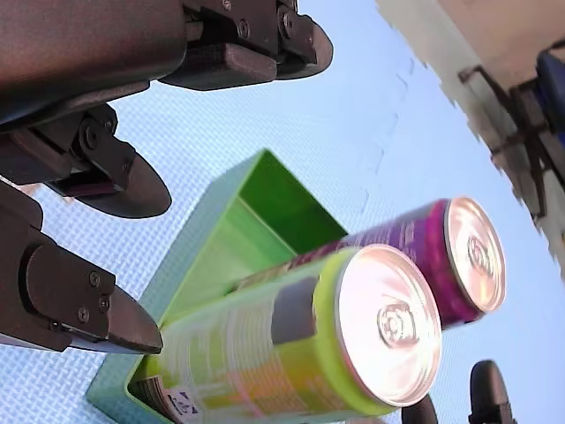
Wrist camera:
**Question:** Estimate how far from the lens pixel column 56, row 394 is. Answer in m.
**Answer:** 0.246 metres

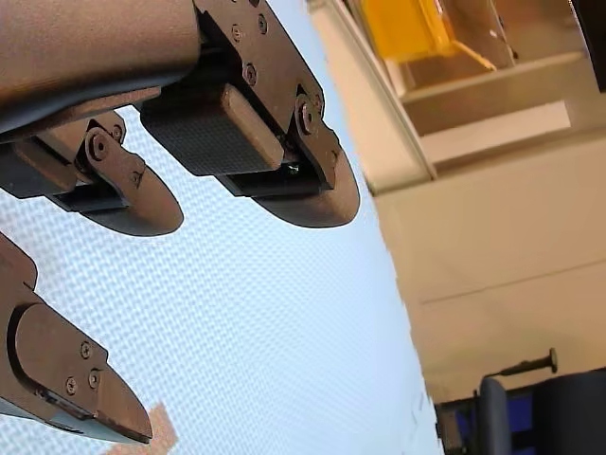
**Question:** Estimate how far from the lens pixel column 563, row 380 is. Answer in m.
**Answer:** 2.133 metres

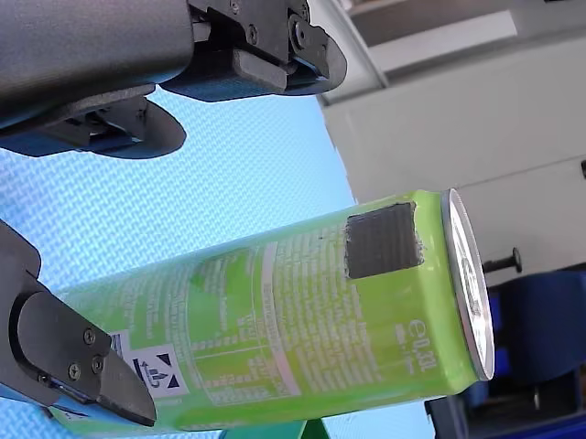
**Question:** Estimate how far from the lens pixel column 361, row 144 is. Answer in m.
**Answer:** 2.490 metres

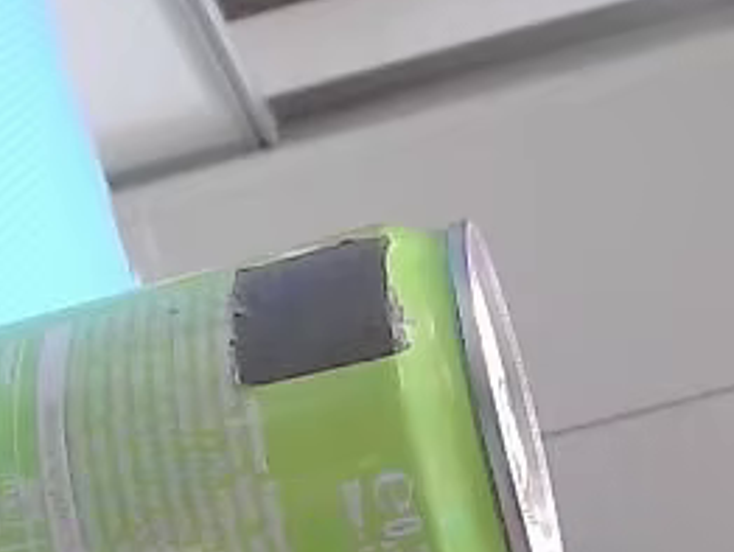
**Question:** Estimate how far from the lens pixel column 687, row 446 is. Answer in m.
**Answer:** 2.410 metres

